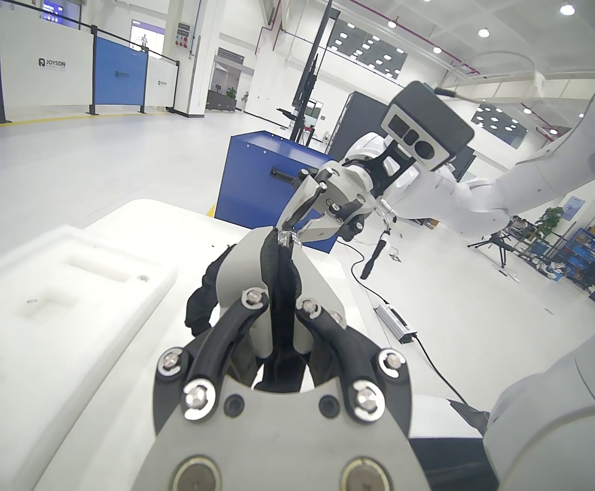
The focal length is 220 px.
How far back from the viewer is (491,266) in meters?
3.702

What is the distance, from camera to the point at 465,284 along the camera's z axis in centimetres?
261.4

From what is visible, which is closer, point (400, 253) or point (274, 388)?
point (274, 388)

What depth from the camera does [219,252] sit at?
504 mm

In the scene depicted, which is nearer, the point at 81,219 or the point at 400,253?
the point at 81,219

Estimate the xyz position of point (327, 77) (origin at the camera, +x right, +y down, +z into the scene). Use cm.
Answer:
(118.7, -472.3, 592.3)

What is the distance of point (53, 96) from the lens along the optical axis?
8.223 ft

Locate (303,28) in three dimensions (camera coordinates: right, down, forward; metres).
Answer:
(0.501, -5.938, 5.645)

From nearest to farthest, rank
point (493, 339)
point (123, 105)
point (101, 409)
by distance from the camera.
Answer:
point (101, 409) < point (493, 339) < point (123, 105)

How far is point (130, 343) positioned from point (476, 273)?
13.606ft

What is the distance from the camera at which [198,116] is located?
228.45 inches

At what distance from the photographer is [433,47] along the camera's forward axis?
17.200 ft

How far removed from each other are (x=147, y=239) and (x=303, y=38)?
7.835 meters

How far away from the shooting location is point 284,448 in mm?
50

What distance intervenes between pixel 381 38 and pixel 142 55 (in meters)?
5.781

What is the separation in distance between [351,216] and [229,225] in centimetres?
46.7

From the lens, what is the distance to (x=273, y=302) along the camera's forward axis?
0.113 meters

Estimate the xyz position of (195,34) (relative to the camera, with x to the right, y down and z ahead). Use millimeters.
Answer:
(-1849, -4486, 4333)

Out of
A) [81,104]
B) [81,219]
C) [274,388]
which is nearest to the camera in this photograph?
[274,388]

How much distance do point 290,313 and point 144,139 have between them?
3799 millimetres

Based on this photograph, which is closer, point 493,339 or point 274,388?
point 274,388

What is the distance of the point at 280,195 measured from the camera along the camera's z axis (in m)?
0.665

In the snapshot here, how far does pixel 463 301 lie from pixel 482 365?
0.908 meters
